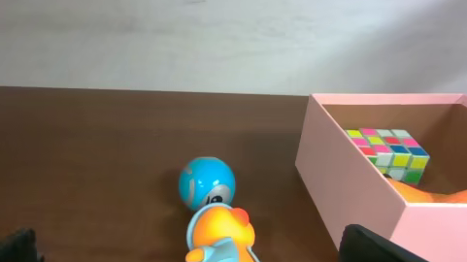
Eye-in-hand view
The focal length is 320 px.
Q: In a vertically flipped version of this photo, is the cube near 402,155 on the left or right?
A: right
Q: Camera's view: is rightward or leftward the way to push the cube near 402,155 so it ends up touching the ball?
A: leftward
